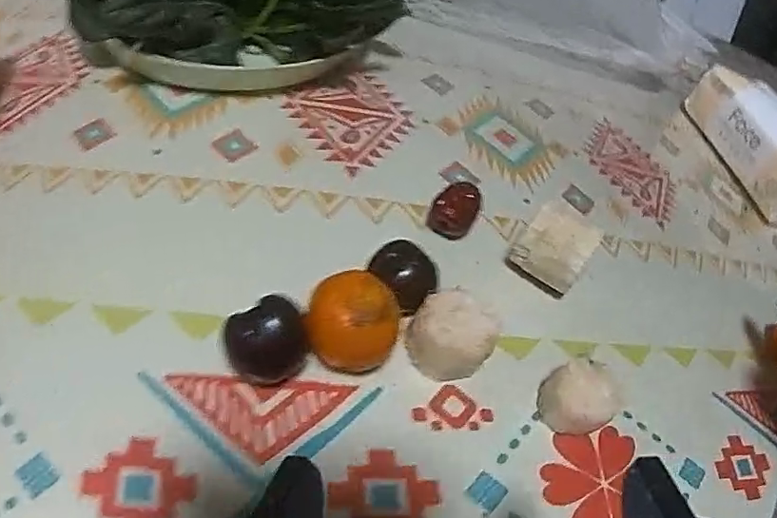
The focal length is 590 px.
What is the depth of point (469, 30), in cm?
39.8
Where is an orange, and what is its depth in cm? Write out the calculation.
Pixel: (354, 311)
Opposite edges: (352, 270), (352, 373)
Apparent size = 373 − 270 = 103 px
True size ≈ 3.4 cm
Depth = focal length × true size ÷ apparent size = 590 × 3.4 ÷ 103 = 19.5 cm
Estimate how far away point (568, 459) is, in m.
0.21
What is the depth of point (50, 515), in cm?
13.2
